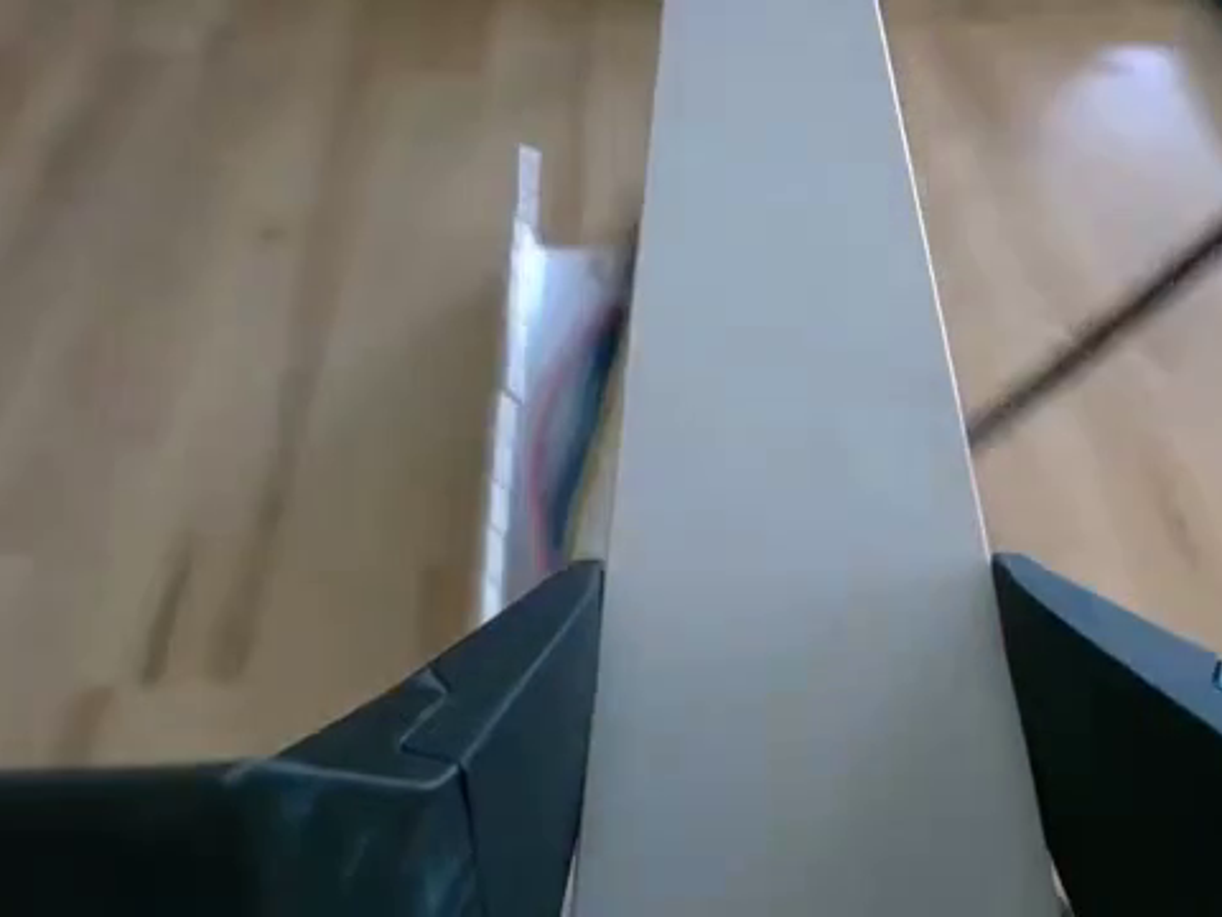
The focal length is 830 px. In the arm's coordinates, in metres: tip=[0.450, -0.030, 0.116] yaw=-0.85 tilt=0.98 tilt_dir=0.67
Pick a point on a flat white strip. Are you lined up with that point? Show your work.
Flat white strip: at (790, 459)
Spot straight below the gripper: (805, 601)
Offset right in the image ≈ -0.004 m
Offset up in the image ≈ 0.014 m
Image right, in the arm's axes = (cos(yaw), sin(yaw)) = (cos(-0.85), sin(-0.85)) = (0.660, -0.751)
Image up, in the arm's axes = (-sin(yaw), cos(yaw)) = (0.751, 0.660)
Move = offset right × image right + offset up × image up = -0.004 × (0.660, -0.751) + 0.014 × (0.751, 0.660) = (0.008, 0.012) m
New position = tip + move = (0.450, -0.030) + (0.008, 0.012) = (0.458, -0.018) m
Length of the move = √(0.008² + 0.012²) = 0.014 m
Lined up (within 0.02 m)? 0.014 < 0.02, so yes
